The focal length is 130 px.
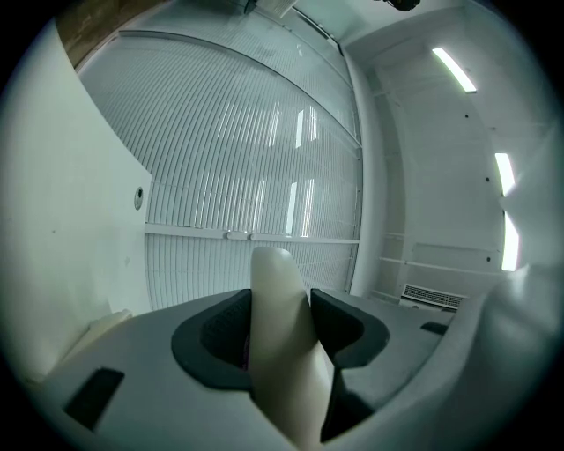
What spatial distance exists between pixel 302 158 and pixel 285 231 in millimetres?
475

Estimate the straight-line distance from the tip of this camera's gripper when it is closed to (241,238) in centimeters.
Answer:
49.7

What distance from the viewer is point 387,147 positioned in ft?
6.416

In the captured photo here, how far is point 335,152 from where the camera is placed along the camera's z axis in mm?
1036

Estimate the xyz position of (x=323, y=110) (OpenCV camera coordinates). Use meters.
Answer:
(0.354, -1.001, 0.930)

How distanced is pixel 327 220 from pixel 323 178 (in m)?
0.319

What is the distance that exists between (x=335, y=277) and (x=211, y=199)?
1.156m

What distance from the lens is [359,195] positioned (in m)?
1.342

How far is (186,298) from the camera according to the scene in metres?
0.450

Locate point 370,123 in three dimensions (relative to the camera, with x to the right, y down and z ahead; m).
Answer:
(1.406, -1.632, 1.616)

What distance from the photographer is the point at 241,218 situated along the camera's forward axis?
583 millimetres

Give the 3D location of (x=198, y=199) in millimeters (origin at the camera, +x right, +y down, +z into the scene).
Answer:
(-334, -99, 470)

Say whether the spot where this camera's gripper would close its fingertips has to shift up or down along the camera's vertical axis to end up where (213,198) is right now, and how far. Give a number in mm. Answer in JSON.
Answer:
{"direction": "up", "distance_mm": 160}

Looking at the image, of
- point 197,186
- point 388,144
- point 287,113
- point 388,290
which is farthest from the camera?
point 388,144

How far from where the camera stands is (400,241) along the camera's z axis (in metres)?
1.676

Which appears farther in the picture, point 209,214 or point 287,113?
point 287,113

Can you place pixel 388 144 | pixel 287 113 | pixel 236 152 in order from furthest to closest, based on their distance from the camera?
pixel 388 144, pixel 287 113, pixel 236 152

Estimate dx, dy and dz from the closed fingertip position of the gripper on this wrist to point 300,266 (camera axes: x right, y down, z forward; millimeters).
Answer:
(105, 217, 721)

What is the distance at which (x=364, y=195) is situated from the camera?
133.2 centimetres

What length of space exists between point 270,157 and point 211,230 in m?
0.469

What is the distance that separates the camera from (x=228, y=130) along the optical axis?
1.680 feet

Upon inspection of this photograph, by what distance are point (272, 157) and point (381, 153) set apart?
90.84 inches

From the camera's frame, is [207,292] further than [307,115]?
No

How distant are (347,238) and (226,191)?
114.0 centimetres

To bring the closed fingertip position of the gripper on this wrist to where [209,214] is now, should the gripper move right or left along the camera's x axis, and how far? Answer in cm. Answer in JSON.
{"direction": "left", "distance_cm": 30.8}

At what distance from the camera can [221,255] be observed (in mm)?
544

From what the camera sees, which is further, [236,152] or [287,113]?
[287,113]
